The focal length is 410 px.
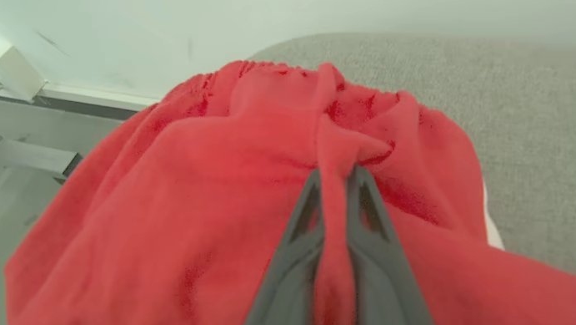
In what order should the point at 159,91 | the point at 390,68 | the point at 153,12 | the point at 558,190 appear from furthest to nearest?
the point at 159,91 → the point at 153,12 → the point at 390,68 → the point at 558,190

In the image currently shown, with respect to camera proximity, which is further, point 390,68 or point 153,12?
point 153,12

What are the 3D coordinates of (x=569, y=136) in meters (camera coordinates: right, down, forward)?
(0.135, -0.013, 0.177)

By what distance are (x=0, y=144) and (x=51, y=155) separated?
10.1cm

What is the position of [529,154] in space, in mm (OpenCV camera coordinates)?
(113, -4, 175)

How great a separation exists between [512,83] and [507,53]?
32mm

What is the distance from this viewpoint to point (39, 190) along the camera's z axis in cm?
71.2

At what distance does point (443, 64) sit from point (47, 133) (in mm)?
703

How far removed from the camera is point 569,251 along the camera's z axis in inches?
5.65

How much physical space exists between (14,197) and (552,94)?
78.5cm

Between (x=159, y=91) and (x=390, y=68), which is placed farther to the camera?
(x=159, y=91)

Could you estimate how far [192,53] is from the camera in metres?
0.506

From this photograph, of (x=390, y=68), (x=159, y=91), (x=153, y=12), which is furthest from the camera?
(x=159, y=91)

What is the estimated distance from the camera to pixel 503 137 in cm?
18.5

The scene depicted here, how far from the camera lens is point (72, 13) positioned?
1.744ft

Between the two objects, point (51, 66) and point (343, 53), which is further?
point (51, 66)

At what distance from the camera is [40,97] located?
717 mm

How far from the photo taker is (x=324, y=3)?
1.266 ft

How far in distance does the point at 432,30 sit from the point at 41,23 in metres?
0.513

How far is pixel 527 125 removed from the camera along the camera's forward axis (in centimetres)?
18.7

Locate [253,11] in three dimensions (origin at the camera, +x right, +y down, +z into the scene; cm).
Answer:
(-3.4, -15.7, 42.3)

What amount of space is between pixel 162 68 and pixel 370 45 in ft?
1.194

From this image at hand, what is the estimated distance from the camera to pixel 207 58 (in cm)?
50.4
